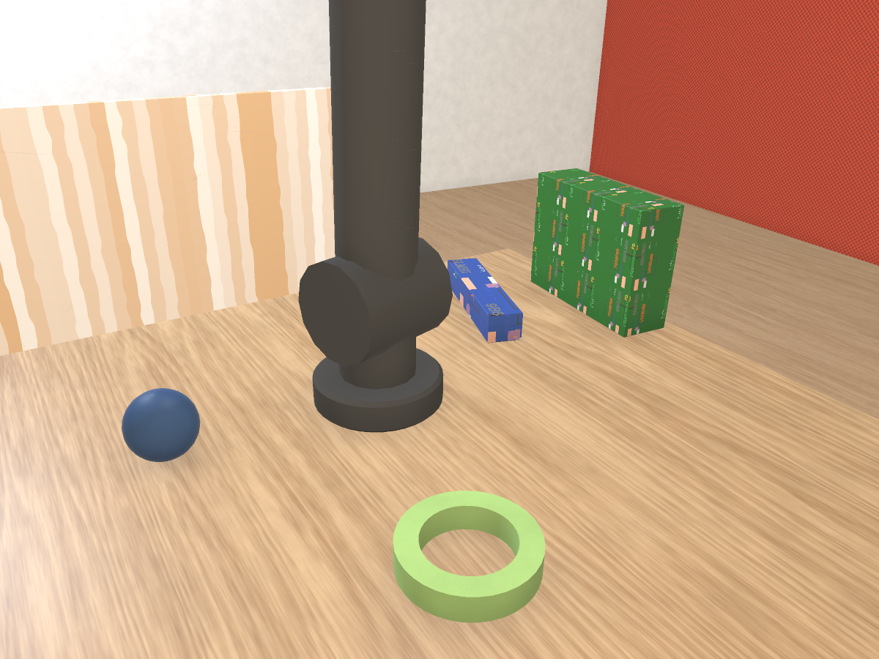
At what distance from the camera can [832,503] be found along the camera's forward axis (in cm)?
61.7

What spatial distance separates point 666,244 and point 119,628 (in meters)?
0.702

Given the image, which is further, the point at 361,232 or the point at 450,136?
the point at 450,136

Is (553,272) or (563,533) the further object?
(553,272)

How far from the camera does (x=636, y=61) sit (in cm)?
428.9

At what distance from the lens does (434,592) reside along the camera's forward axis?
49.2 centimetres

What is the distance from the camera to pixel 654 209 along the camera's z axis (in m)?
0.844

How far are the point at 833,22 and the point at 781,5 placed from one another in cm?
29.9

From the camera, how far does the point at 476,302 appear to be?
0.917 meters

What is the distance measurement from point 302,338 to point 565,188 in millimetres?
400

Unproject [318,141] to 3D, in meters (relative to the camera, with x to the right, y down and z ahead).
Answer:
(-0.221, -0.342, 1.301)

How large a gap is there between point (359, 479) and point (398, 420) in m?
0.082

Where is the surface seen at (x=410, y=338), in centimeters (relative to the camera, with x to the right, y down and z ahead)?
(-2.9, 0.9, 71.2)

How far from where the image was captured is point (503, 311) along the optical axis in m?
0.881

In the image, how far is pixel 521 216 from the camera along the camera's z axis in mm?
3877

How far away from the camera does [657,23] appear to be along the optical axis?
13.442ft

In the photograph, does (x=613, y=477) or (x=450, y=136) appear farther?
(x=450, y=136)

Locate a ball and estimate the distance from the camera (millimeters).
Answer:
(160, 425), 620 millimeters
